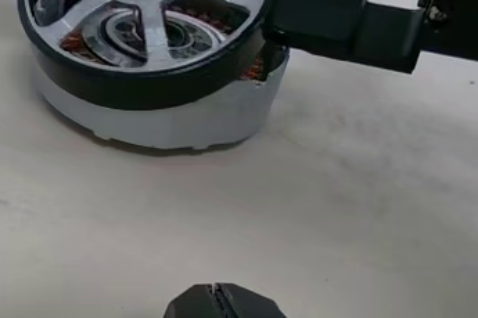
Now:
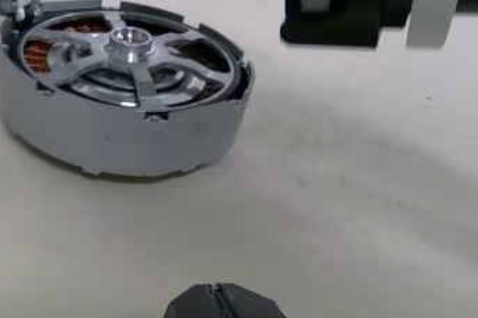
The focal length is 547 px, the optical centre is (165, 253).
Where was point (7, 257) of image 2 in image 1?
out of view
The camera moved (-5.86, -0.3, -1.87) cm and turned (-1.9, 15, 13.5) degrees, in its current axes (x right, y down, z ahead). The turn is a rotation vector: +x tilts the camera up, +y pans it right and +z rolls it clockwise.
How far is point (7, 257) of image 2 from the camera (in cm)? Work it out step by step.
In image 1: out of view, so can't triangulate
Depth by eye ≈ 15.3 cm
